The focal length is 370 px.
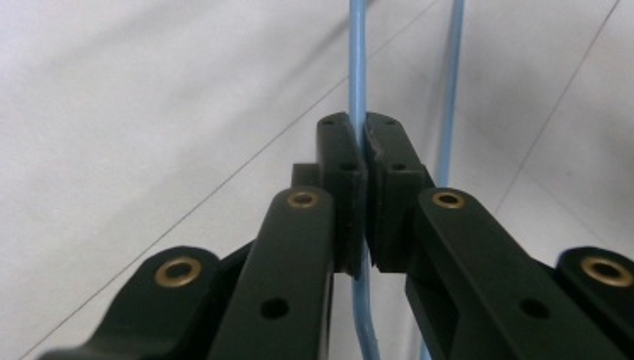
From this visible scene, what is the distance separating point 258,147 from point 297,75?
0.134ft

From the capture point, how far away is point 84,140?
0.419 feet

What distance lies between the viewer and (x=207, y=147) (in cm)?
13.9

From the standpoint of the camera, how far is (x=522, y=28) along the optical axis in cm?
22.8

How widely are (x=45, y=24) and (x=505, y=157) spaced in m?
0.204

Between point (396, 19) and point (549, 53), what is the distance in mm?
108

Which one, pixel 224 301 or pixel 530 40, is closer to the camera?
pixel 224 301

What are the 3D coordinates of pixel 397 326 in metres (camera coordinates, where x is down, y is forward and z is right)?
(0.053, 0.133, 0.029)

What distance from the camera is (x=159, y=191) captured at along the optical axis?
0.128 metres

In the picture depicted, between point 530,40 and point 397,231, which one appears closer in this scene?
point 397,231

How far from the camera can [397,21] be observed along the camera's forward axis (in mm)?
197

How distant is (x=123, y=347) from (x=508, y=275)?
57mm

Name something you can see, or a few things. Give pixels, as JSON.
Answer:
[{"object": "blue wire", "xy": [357, 41]}]

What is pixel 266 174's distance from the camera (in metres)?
0.142

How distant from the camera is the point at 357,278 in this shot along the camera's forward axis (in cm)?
10.0

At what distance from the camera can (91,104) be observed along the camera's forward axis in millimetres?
133

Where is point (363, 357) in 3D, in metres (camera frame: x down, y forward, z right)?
(0.055, 0.114, 0.015)

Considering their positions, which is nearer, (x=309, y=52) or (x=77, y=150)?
(x=77, y=150)
